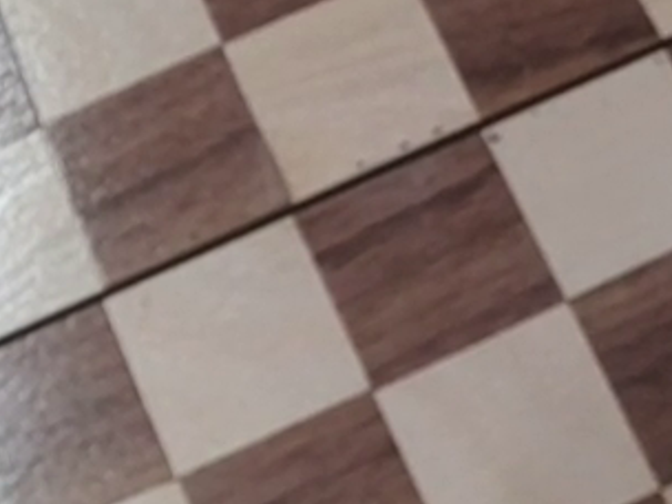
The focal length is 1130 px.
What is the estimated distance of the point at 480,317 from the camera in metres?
0.16

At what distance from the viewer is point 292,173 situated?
0.547ft

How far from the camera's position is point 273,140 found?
168mm

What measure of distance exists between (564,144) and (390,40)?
3.1 centimetres

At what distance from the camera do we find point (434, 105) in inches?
6.57

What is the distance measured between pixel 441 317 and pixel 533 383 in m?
0.02

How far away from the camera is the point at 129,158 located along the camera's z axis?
0.557ft

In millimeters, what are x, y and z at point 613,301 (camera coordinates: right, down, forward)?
(40, 7, 159)

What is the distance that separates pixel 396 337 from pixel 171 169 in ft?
0.14

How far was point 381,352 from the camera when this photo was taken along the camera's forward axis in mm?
160

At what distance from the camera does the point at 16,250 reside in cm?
16.8

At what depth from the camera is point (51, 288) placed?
16.7 centimetres

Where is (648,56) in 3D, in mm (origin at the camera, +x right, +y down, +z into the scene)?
(48, -30, 166)

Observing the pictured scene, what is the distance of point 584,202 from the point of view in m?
0.16

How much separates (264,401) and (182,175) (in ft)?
0.12

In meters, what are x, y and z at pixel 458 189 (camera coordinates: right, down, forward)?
(0.018, -0.009, 0.164)

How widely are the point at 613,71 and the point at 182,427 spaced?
0.08 metres
